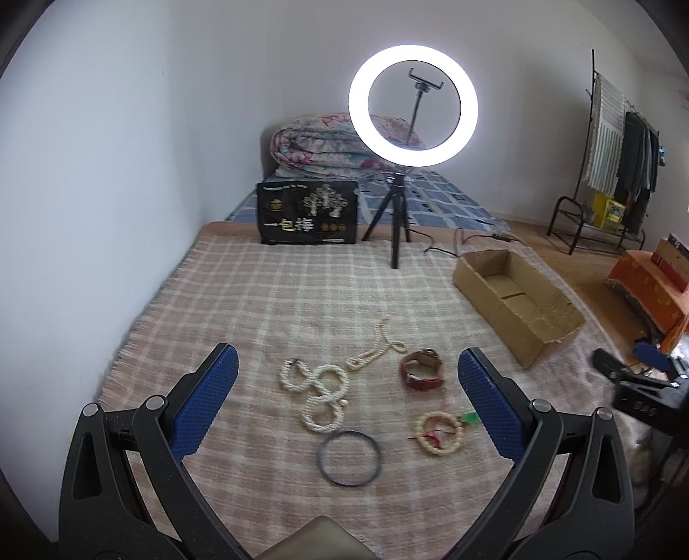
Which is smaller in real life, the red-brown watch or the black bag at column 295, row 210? red-brown watch
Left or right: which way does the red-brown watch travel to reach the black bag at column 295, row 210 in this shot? left
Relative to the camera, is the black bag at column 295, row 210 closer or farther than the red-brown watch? farther
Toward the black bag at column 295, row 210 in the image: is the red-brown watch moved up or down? up
